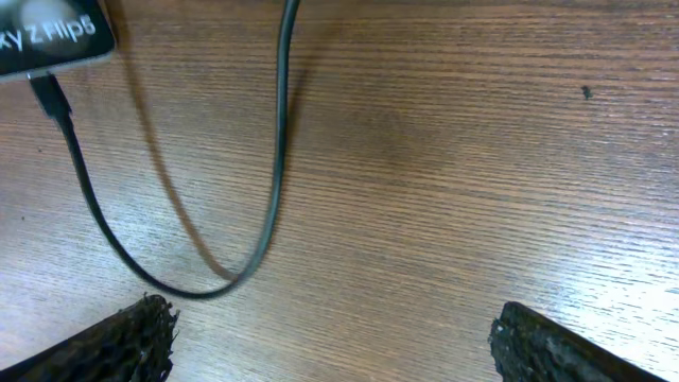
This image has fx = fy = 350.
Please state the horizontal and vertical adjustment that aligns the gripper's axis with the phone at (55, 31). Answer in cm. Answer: left by 12.2cm, up by 7.2cm
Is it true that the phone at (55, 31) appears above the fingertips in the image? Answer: yes
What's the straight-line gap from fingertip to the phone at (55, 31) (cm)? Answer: 16.8cm
